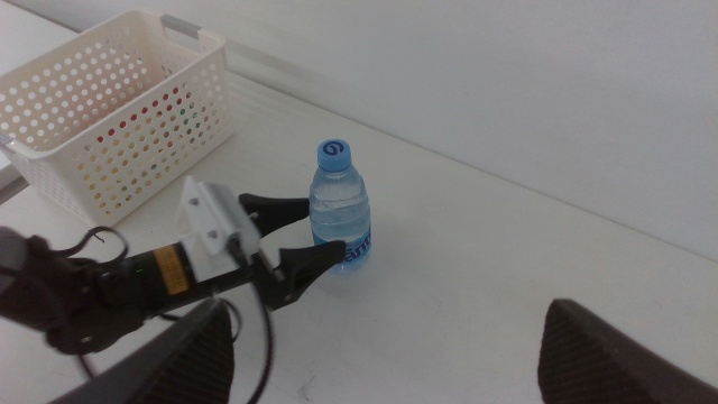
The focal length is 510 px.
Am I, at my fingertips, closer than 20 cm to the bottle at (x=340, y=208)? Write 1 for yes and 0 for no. 0
